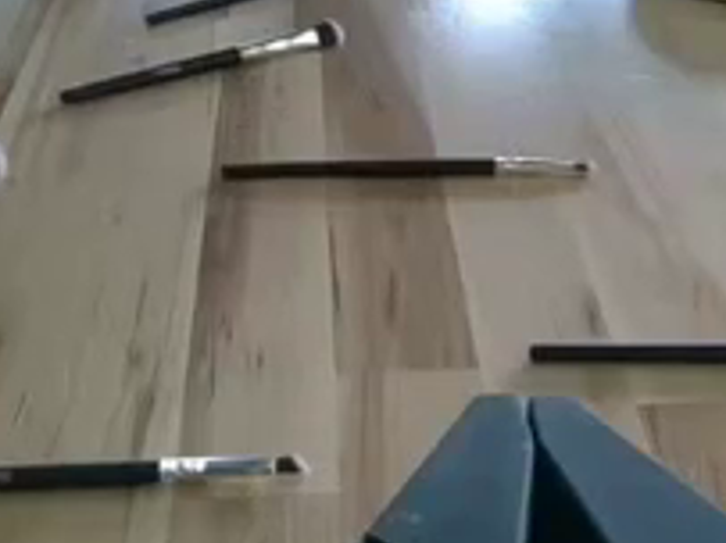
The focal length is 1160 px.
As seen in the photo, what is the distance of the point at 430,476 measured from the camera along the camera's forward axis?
86 mm

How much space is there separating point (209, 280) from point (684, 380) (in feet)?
0.515

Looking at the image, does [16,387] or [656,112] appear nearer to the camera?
[16,387]

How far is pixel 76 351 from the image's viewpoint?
0.358 metres

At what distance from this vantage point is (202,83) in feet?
1.667

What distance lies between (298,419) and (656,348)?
4.49 inches

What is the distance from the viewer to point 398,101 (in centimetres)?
49.9

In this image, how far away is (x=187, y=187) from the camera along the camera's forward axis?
1.436 ft

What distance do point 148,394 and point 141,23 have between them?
0.894 ft

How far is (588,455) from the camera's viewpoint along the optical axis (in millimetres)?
90

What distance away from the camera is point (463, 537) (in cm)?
7.5

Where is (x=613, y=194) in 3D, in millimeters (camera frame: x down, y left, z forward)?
(-30, -96, 437)

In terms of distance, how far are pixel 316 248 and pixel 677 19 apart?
27.6 cm

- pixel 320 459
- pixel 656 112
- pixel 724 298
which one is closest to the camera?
pixel 320 459

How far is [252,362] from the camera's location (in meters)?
0.354

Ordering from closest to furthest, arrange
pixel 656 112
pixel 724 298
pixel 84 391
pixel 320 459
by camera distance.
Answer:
pixel 320 459 → pixel 84 391 → pixel 724 298 → pixel 656 112

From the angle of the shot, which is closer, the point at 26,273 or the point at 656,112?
the point at 26,273

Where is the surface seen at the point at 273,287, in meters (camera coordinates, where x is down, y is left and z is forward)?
(0.005, 0.029, 0.387)

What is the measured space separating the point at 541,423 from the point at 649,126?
0.407m

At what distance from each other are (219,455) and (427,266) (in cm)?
11.0

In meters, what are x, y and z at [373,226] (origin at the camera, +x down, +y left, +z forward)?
(-0.016, -0.005, 0.416)

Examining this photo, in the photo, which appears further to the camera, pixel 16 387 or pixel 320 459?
pixel 16 387

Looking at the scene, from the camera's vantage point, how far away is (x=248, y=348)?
1.183 ft
